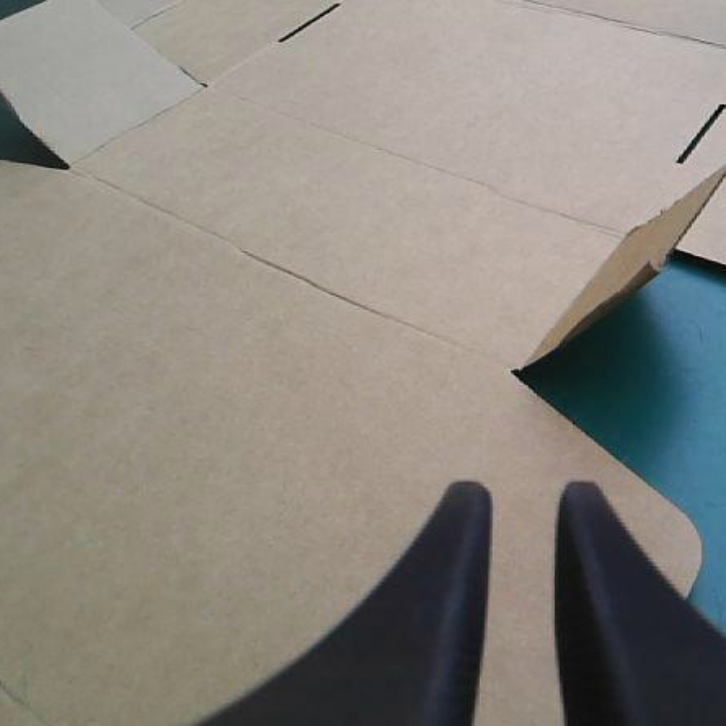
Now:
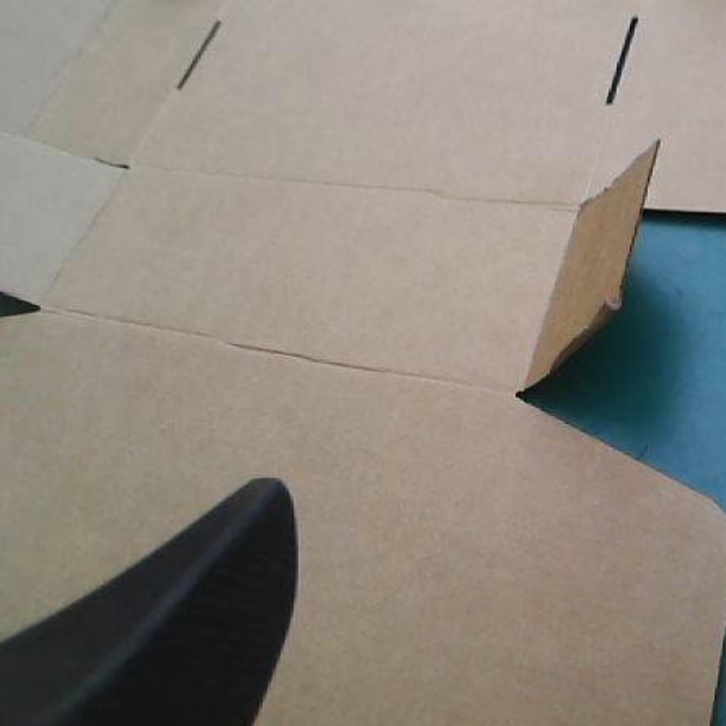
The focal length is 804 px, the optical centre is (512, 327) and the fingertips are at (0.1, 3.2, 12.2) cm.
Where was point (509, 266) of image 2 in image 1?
[541, 265]
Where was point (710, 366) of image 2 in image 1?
[714, 406]
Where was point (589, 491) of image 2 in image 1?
[559, 475]
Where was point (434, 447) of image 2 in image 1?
[412, 395]
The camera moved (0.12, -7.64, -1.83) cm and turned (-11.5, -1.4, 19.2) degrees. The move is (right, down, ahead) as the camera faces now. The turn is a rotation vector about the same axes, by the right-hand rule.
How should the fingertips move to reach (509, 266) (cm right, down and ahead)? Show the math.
In image 1: (541, 265)
Lens distortion: small
Without the rotation = (541, 265) rotated by (11.5, 1.4, -19.2) degrees = (511, 91)
Parallax in y = 91 - 266 = -175 px
Pixels from centre = 91 - 327 = -236 px
Depth = (focal length * move down - pixels from centre * move ahead) / parallax = (804 * (-7.64) - (-236) * (-1.83)) / (-175) = (-6142.56 - 431.88) / (-175) = -6574.44 / (-175) = 37.6 cm
Right of the camera = (x - centre x) * depth / focal length = (509 - 512) * 37.6 / 804 = -0.1 cm
Down from the camera = (y - centre y) * depth / focal length = (266 - 327) * 37.6 / 804 = -2.9 cm
From the fingertips = (right, down, depth) - fingertips = (-0.1, -2.9, 37.6) - (0.1, 3.2, 12.2) = (-0.2, -6.1, 25.4) cm
Is that point where the fingertips would close? no
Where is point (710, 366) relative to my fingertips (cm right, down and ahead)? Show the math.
In image 1: (714, 406)
Lens distortion: small
Without the rotation = (714, 406) rotated by (11.5, 1.4, -19.2) degrees = (725, 172)
Parallax in y = 172 - 366 = -194 px
Pixels from centre = 172 - 327 = -155 px
Depth = (focal length * move down - pixels from centre * move ahead) / parallax = (804 * (-7.64) - (-155) * (-1.83)) / (-194) = (-6142.56 - 283.65) / (-194) = -6426.21 / (-194) = 33.1 cm
Right of the camera = (x - centre x) * depth / focal length = (710 - 512) * 33.1 / 804 = 8.2 cm
Down from the camera = (y - centre y) * depth / focal length = (366 - 327) * 33.1 / 804 = 1.6 cm
From the fingertips = (right, down, depth) - fingertips = (8.2, 1.6, 33.1) - (0.1, 3.2, 12.2) = (8.1, -1.6, 20.9) cm
Is that point where the fingertips would close? no
